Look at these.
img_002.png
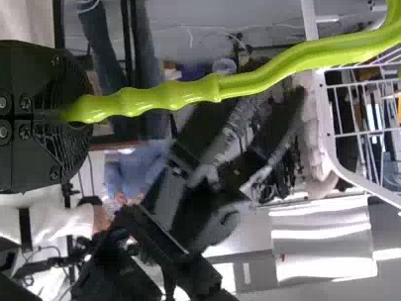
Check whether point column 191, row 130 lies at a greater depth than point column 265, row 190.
no
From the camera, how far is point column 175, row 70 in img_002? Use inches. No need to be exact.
139 inches
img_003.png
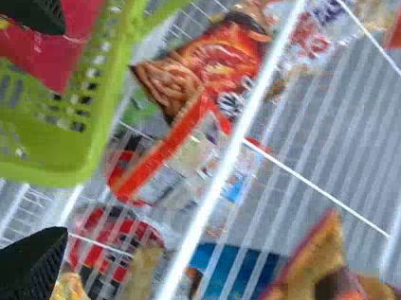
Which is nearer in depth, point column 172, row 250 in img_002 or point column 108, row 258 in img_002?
point column 172, row 250 in img_002
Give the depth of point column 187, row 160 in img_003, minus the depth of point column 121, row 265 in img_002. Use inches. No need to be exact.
6 inches
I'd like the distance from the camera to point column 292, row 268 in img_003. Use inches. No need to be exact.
13 inches
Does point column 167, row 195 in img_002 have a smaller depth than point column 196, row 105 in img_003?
yes
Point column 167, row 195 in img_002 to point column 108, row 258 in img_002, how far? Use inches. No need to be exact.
4 inches
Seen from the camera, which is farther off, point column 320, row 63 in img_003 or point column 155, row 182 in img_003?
point column 320, row 63 in img_003
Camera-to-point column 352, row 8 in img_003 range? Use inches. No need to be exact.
20 inches
